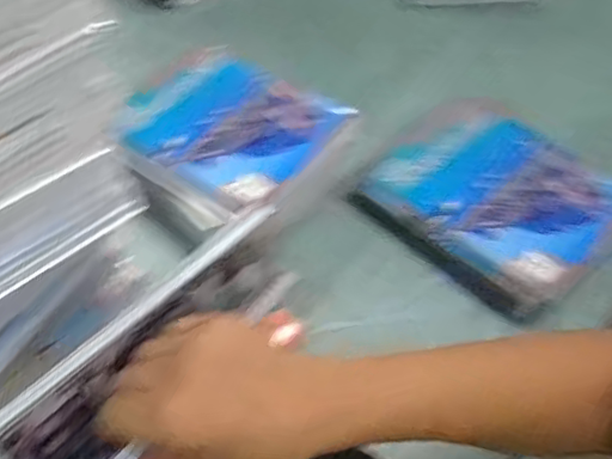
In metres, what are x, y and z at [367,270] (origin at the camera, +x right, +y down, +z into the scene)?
(0.054, 0.036, 0.604)

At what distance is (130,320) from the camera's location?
1.188 feet

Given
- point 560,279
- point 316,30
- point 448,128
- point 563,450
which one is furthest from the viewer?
point 316,30

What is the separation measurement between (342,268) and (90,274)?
223 millimetres

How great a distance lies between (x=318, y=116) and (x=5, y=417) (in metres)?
0.389

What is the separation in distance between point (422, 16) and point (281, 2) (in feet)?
0.603

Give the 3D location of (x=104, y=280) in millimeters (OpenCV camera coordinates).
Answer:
(-147, 37, 488)

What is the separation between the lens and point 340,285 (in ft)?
1.934

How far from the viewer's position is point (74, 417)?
0.365 meters

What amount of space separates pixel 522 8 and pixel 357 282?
504 mm

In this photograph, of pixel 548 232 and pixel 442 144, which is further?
pixel 442 144

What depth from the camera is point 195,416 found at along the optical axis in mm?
315

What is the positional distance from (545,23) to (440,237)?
0.464m

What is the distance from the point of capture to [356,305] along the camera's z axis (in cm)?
57.9

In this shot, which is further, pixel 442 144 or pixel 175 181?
pixel 442 144

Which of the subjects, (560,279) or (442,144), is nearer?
(560,279)

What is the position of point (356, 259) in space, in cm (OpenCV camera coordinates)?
(4.5, 2.7, 61.2)

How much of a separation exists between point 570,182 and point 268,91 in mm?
290

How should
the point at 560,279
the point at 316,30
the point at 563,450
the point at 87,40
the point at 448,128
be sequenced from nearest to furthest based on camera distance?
the point at 87,40, the point at 563,450, the point at 560,279, the point at 448,128, the point at 316,30

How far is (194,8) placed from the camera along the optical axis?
0.864 m

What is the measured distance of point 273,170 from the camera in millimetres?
586

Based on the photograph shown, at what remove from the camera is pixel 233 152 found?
603 millimetres

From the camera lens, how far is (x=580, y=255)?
57.6 cm
